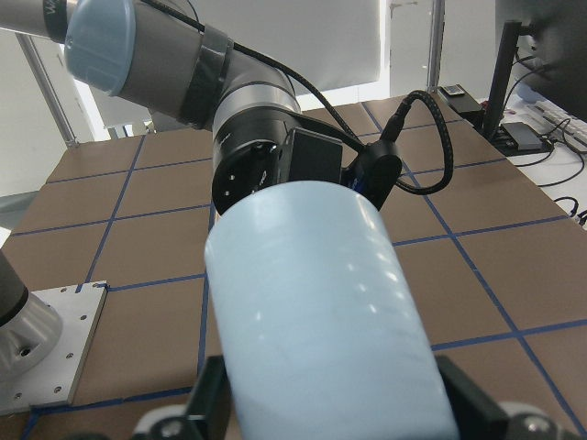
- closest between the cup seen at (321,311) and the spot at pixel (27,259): cup seen at (321,311)
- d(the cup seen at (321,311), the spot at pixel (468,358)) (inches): 22.1
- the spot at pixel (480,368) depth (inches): 23.2
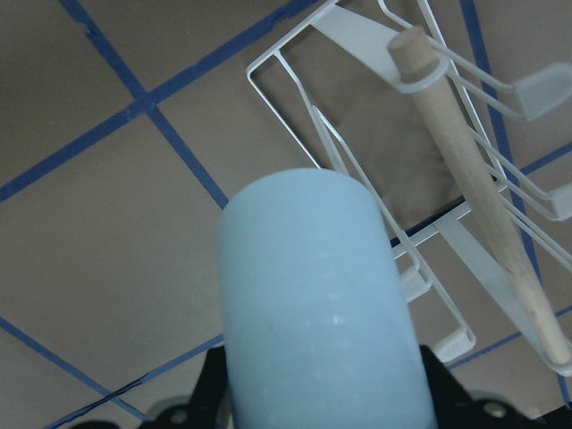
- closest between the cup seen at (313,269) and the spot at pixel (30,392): cup seen at (313,269)
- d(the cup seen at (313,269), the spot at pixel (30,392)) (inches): 17.5
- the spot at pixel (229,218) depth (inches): 6.2
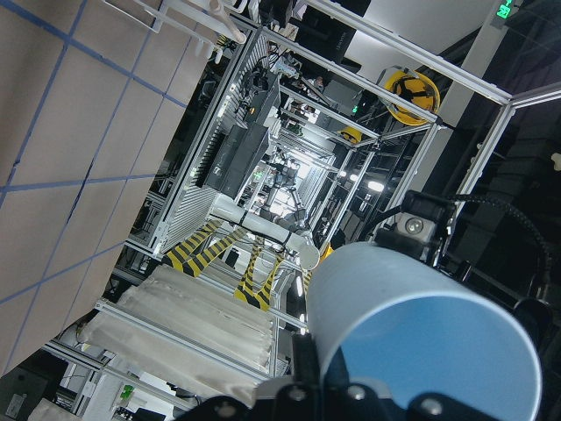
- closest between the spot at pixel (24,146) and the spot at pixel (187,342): spot at pixel (24,146)
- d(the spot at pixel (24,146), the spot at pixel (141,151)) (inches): 18.9
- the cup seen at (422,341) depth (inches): 7.7
